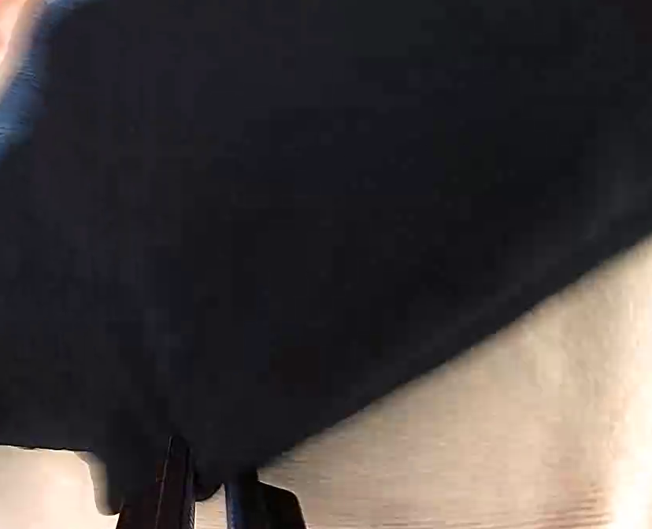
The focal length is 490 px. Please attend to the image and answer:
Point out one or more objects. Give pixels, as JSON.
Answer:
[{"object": "pants", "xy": [377, 147]}]

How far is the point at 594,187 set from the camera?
10.2 centimetres

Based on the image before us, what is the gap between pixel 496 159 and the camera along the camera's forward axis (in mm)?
110

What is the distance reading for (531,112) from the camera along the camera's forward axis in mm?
106

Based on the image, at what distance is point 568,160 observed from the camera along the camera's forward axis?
10.4cm

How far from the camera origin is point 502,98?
4.28 inches

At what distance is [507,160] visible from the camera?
109 mm

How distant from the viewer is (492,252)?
111 millimetres

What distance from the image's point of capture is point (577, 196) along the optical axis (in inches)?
4.06
